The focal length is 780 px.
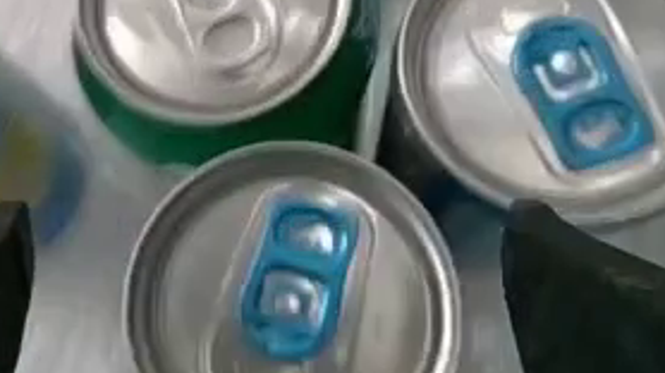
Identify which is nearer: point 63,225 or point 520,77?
point 520,77

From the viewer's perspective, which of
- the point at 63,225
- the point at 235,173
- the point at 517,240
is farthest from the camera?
the point at 63,225

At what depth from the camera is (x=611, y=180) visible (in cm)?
12.9

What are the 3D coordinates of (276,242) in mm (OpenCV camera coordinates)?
(-9, 9, 126)

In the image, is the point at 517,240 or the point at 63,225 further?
the point at 63,225

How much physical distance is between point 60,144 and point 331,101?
11.8cm

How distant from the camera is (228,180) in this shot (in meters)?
0.128

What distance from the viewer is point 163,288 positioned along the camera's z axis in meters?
0.125

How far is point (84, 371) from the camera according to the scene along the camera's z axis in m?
0.254

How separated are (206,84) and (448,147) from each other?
0.150 feet

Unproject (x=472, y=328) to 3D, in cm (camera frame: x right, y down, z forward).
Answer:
(4.2, 4.3, 25.7)

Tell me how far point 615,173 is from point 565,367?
0.043m

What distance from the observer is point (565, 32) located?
0.134 metres

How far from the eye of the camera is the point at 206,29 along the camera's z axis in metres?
0.145

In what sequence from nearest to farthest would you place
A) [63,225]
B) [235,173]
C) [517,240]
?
[517,240] → [235,173] → [63,225]

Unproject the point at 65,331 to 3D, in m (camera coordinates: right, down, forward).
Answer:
(-0.090, 0.049, 0.257)

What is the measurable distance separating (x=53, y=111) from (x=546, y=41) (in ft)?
0.515

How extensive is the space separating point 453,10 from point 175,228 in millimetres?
60

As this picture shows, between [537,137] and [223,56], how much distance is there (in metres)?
0.057

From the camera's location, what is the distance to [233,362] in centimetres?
12.3

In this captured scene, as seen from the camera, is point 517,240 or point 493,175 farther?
point 493,175

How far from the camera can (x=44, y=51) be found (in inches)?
10.90

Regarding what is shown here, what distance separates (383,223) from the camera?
5.00 inches
